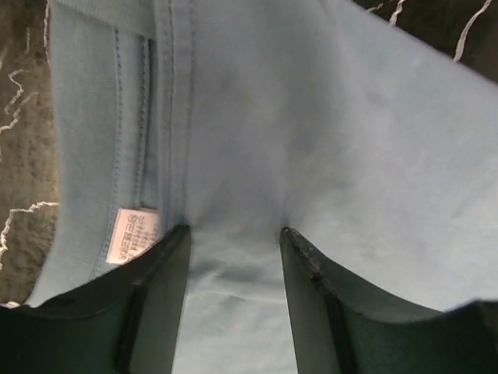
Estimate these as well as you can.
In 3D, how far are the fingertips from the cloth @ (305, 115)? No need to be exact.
~6 centimetres

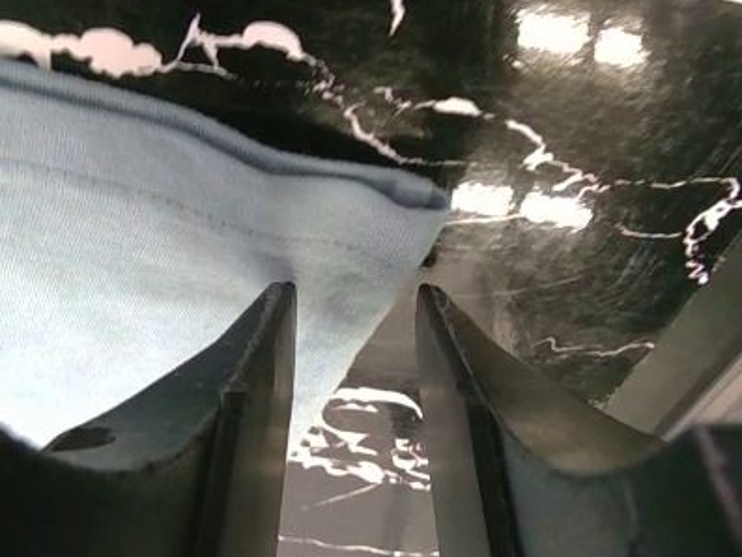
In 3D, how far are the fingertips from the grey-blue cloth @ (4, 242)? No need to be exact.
~7 centimetres

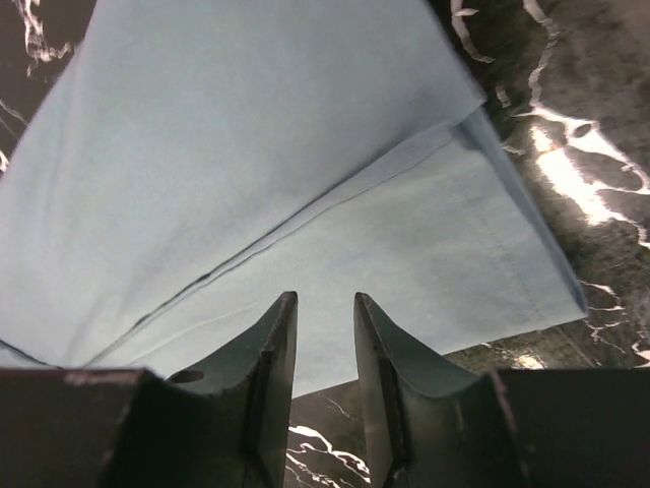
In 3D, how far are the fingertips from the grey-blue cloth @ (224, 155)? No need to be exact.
~10 centimetres

